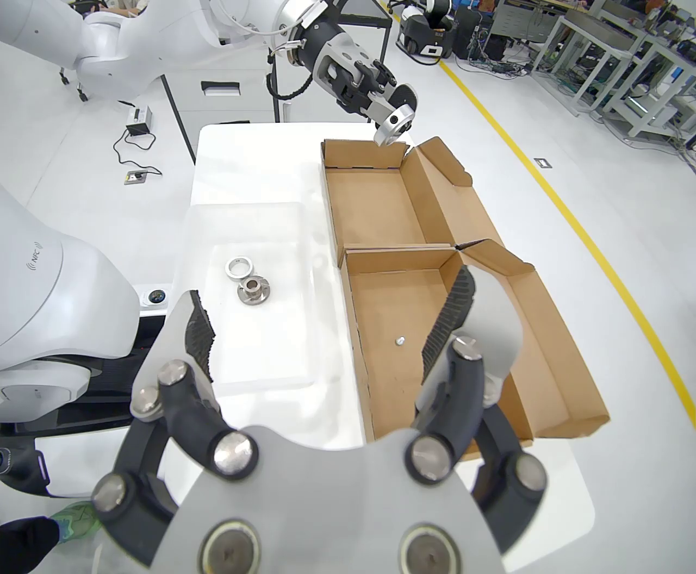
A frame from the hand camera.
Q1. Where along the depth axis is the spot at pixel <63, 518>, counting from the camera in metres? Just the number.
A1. 0.416

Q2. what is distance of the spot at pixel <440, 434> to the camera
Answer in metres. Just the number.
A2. 0.061

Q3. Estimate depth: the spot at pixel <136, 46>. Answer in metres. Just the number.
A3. 0.296

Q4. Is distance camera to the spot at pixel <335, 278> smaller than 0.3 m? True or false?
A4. false

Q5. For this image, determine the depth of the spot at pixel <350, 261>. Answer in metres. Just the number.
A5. 0.467

